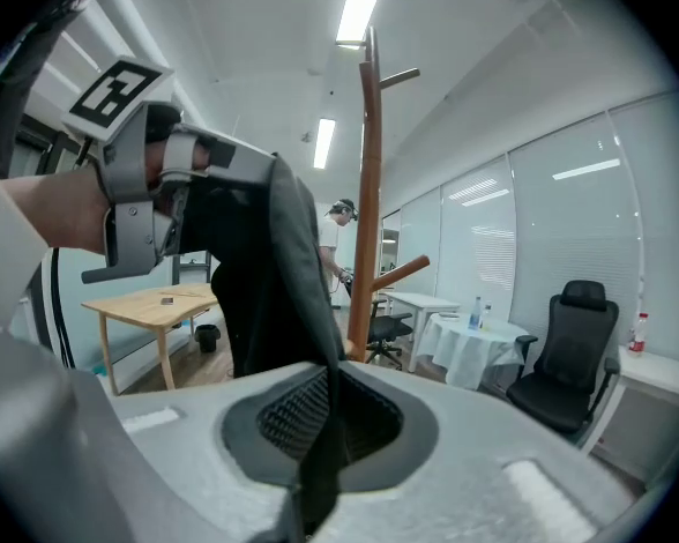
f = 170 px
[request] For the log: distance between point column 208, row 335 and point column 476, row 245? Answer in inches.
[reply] It's about 125 inches.
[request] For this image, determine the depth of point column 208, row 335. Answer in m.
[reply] Approximately 1.57 meters.
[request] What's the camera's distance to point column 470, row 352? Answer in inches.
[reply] I'd say 35 inches.
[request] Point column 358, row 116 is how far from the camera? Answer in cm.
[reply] The camera is 225 centimeters from point column 358, row 116.
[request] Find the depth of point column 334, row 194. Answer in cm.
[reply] 413 centimeters, roughly.
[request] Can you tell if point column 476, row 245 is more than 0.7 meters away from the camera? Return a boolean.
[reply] true
